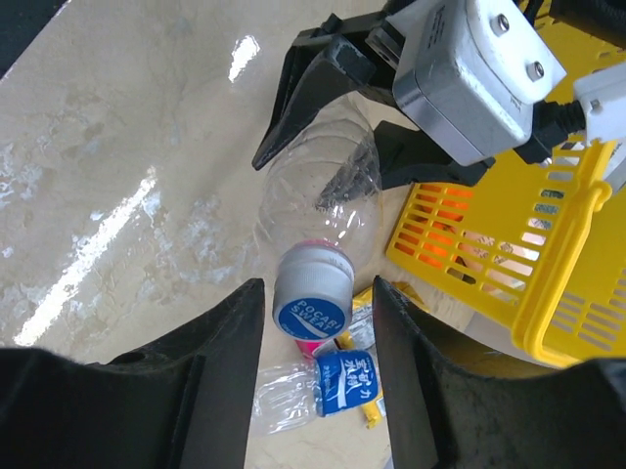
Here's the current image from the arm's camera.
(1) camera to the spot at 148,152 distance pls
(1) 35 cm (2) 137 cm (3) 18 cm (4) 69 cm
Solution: (1) 35 cm
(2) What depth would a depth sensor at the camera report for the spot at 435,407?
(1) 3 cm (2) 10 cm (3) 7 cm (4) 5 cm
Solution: (3) 7 cm
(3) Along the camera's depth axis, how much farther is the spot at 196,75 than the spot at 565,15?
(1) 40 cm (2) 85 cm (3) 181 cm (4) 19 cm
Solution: (4) 19 cm
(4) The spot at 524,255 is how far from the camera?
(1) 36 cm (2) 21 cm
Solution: (1) 36 cm
